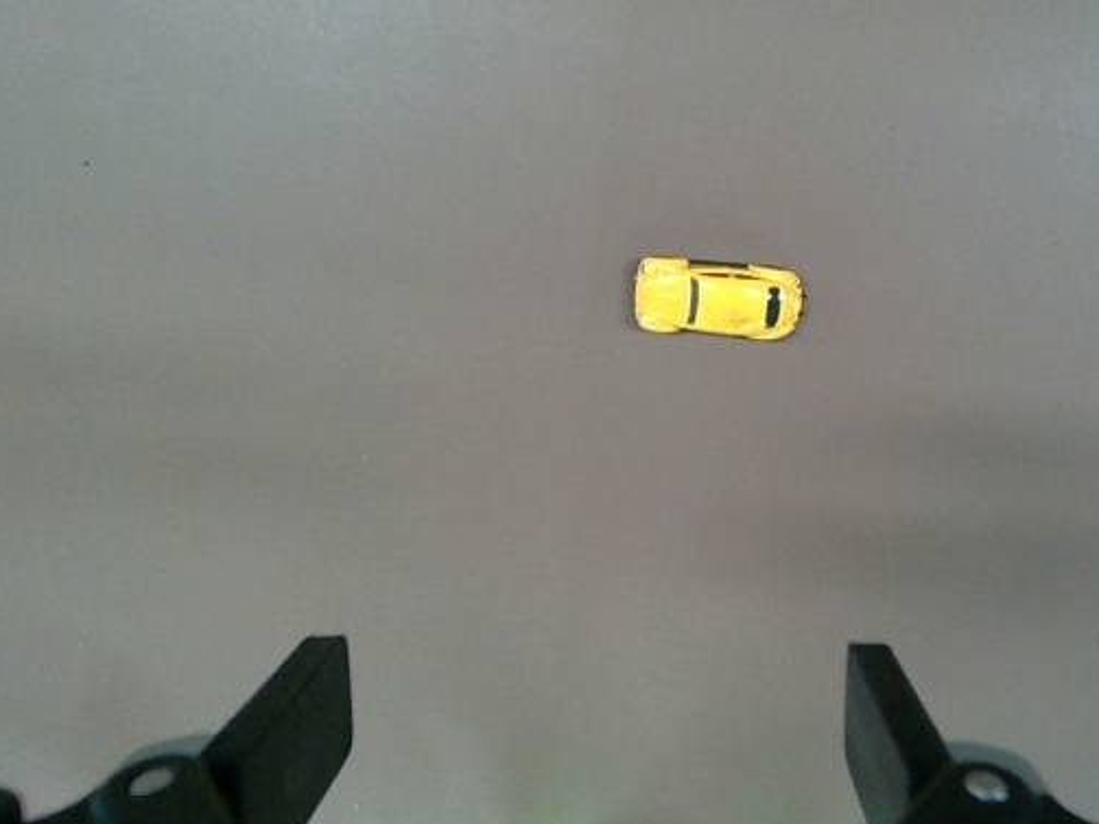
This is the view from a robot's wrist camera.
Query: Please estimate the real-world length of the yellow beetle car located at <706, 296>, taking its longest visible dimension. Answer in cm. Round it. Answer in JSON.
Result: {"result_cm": 11}
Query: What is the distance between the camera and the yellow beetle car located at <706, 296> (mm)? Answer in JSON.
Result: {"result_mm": 519}
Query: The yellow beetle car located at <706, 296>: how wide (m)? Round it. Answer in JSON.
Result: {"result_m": 0.04}
